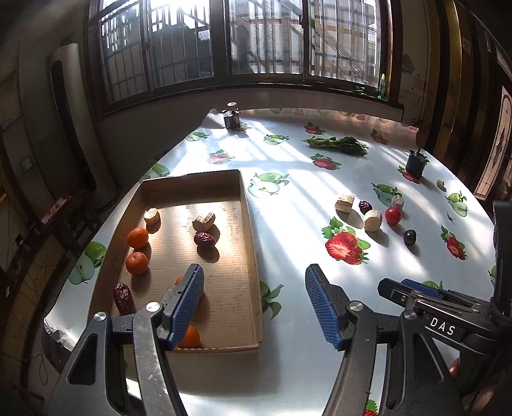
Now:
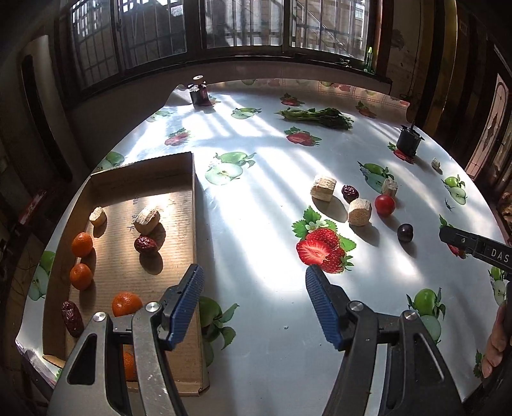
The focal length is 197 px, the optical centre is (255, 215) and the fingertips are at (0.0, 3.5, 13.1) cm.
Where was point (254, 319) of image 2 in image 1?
[295, 296]
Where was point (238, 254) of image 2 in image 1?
[280, 250]
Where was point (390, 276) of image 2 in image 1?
[398, 268]
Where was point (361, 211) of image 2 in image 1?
[374, 219]
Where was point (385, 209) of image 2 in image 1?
[393, 219]
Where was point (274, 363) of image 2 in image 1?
[312, 330]
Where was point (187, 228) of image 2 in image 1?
[238, 229]
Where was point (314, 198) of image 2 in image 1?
[337, 210]
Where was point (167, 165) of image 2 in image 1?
[216, 179]
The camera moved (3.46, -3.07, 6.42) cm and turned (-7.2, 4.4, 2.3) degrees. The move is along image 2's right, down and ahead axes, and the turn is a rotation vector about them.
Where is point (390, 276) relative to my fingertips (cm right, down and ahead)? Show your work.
In image 1: (398, 268)
Lens distortion: significant, but it mostly cancels in the depth
With the camera's turn undone = (398, 268) rotated by (7.2, -4.4, -2.3) degrees = (375, 235)
Parallax in y = 235 − 276 = -41 px
Pixels from centre = 235 − 215 = 20 px
Depth = (focal length × move down − pixels from centre × move ahead) ÷ parallax = (197 × (-3.07) − 20 × 6.42) ÷ (-41) = (-604.79 − 128.4) ÷ (-41) = -733.19 ÷ (-41) = 17.9 cm
Right of the camera ≈ 15.6 cm
Down from the camera ≈ 6.9 cm
From the fingertips = (right, down, depth) − fingertips = (15.6, 6.9, 17.9) − (0.0, 3.5, 13.1) = (15.6, 3.4, 4.8) cm
Would the fingertips close on that exact spot? no
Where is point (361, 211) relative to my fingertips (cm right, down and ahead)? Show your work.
In image 1: (374, 219)
Lens distortion: significant, but it mostly cancels in the depth
With the camera's turn undone = (374, 219) rotated by (7.2, -4.4, -2.3) degrees = (355, 190)
Parallax in y = 190 − 211 = -21 px
Pixels from centre = 190 − 215 = -25 px
Depth = (focal length × move down − pixels from centre × move ahead) ÷ parallax = (197 × (-3.07) − (-25) × 6.42) ÷ (-21) = (-604.79 − (-160.5)) ÷ (-21) = -444.29 ÷ (-21) = 21.2 cm
Right of the camera ≈ 12.7 cm
Down from the camera ≈ -0.4 cm
From the fingertips = (right, down, depth) − fingertips = (12.7, -0.4, 21.2) − (0.0, 3.5, 13.1) = (12.7, -3.9, 8.1) cm
Would the fingertips close on that exact spot? no
